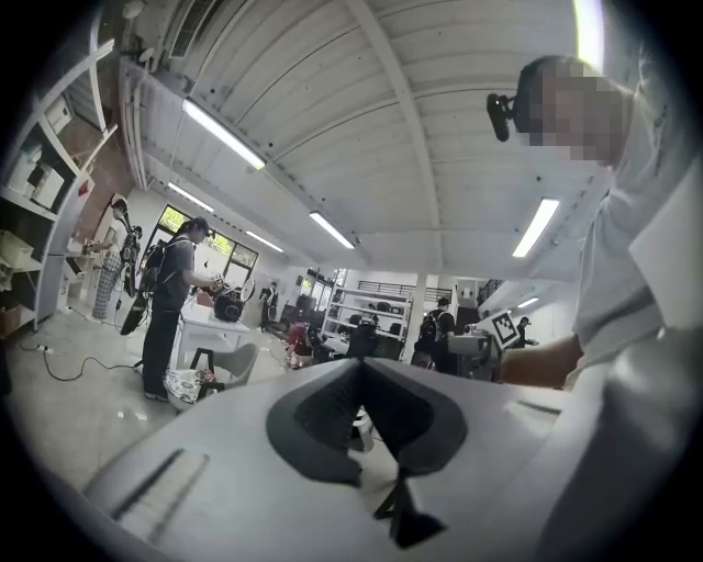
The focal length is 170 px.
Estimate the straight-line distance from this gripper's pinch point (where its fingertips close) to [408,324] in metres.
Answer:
3.798

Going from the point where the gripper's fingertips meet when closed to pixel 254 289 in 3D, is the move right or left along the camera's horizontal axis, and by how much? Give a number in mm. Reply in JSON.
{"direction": "left", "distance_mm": 1046}

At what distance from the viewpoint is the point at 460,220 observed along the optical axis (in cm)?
220.9

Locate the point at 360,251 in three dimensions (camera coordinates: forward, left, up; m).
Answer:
(4.150, -0.145, 0.694)

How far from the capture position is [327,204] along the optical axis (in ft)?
8.934

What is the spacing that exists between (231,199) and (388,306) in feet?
13.944

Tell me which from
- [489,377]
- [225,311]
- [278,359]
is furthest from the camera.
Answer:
[278,359]

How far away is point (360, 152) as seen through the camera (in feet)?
5.323

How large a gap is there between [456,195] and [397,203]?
0.846 meters

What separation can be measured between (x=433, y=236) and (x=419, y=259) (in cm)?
110.0

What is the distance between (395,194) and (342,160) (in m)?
0.864

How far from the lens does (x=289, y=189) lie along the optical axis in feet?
7.346

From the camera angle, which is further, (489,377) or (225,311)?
(225,311)

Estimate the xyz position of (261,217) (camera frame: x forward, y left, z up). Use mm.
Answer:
(3625, 2285, 1511)

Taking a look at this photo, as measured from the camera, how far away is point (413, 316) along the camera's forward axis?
11.802ft

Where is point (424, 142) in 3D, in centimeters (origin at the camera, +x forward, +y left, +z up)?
(115.2, -61.2, 121.3)

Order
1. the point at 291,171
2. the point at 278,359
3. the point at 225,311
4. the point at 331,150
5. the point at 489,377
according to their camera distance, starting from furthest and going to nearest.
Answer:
the point at 278,359
the point at 291,171
the point at 331,150
the point at 225,311
the point at 489,377

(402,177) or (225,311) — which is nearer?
(225,311)

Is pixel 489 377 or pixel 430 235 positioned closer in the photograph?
pixel 489 377

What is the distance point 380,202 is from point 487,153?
5.111 feet

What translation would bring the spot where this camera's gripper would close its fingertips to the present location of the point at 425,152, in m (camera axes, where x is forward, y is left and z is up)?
(1.131, -0.642, 1.231)

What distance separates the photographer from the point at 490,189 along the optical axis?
4.992 ft

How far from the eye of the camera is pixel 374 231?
10.557 feet

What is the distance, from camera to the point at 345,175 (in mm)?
2020

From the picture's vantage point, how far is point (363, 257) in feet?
14.077

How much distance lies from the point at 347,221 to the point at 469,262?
111.67 inches

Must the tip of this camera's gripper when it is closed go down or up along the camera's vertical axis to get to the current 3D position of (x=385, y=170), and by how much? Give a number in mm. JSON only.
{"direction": "up", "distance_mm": 1392}
